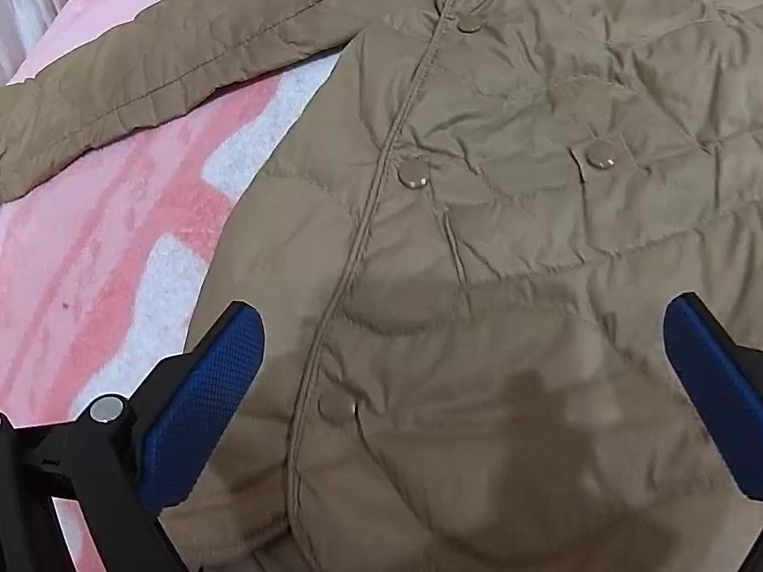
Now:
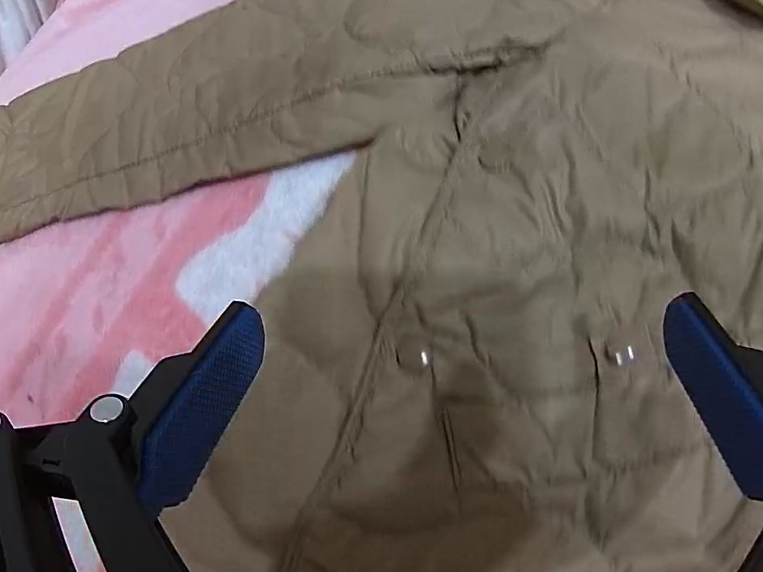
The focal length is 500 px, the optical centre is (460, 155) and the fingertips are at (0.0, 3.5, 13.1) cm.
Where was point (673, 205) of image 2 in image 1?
[631, 41]
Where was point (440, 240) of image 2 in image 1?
[428, 79]
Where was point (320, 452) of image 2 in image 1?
[335, 266]
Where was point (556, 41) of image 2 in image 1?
out of view
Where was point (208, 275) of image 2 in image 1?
[231, 159]
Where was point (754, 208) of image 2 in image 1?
[707, 37]
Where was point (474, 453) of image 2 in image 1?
[475, 249]
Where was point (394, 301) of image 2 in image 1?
[393, 130]
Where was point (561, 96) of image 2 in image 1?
out of view
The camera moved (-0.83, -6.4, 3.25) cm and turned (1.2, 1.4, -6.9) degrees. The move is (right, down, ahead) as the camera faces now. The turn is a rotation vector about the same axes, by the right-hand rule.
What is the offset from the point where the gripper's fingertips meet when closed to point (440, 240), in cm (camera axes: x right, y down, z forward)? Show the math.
Match in image 1: (428, 79)
Lens distortion: small
With the camera's turn undone = (428, 79) rotated by (-1.2, -1.4, 6.9) degrees = (425, 86)
Parallax in y = 86 − 240 = -154 px
Pixels from centre = 86 − 155 = -69 px
Depth = (focal length × move down − pixels from centre × move ahead) ÷ parallax = (500 × (-6.4) − (-69) × 3.25) ÷ (-154) = (-3200 − (-224.25)) ÷ (-154) = -2975.75 ÷ (-154) = 19.3 cm
Right of the camera = (x − centre x) × depth ÷ focal length = (440 − 460) × 19.3 ÷ 500 = -0.8 cm
Down from the camera = (y − centre y) × depth ÷ focal length = (240 − 155) × 19.3 ÷ 500 = 3.3 cm
From the fingertips = (right, down, depth) − fingertips = (-0.8, 3.3, 19.3) − (0.0, 3.5, 13.1) = (-0.8, -0.2, 6.2) cm
Would the fingertips close on that exact spot? no
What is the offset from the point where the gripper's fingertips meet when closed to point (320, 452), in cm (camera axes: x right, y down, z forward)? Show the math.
Match in image 1: (335, 266)
Lens distortion: too large to triangulate
Estimated depth ≈ 14.6 cm
Right of the camera ≈ -4.8 cm
Down from the camera ≈ 10.3 cm
From the fingertips = (right, down, depth) − fingertips = (-4.8, 10.3, 14.6) − (0.0, 3.5, 13.1) = (-4.8, 6.8, 1.5) cm
Would the fingertips close on that exact spot? no
